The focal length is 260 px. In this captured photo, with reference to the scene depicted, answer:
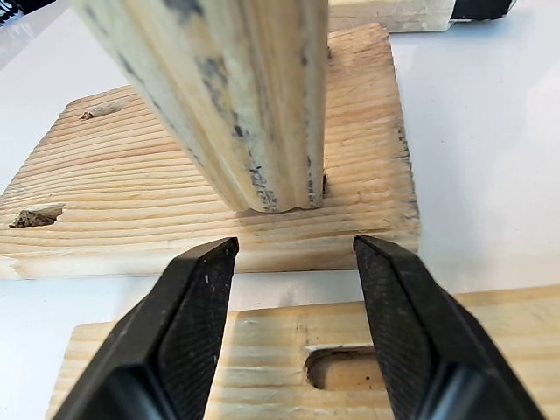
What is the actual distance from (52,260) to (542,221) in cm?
23.0

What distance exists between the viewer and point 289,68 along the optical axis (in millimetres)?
64

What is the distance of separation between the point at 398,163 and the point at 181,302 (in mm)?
99

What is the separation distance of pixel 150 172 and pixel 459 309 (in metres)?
0.15

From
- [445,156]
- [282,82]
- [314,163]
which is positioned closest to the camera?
[282,82]

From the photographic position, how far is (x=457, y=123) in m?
0.15

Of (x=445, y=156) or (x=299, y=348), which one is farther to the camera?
(x=445, y=156)

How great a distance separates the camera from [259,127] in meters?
0.07

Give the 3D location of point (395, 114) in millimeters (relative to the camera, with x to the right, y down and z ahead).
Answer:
(52, -53, 127)

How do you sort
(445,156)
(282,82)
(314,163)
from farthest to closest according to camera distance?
(445,156), (314,163), (282,82)

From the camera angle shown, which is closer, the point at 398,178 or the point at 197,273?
the point at 197,273

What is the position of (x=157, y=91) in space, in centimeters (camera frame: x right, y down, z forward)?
(-3.4, -3.5, 6.9)

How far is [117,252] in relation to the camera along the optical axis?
0.414 feet

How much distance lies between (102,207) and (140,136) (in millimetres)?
57

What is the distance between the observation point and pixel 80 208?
0.486 ft

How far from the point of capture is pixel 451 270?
11.0 centimetres

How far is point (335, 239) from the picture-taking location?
0.10 meters

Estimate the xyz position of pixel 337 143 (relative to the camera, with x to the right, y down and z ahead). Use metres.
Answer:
(0.024, -0.040, 0.127)

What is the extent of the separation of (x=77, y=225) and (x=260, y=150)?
0.396 ft

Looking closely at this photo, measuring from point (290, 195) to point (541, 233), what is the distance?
0.10 meters

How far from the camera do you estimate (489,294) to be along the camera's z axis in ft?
0.30

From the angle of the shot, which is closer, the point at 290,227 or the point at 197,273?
the point at 197,273

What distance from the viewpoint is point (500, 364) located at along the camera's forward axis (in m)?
0.06
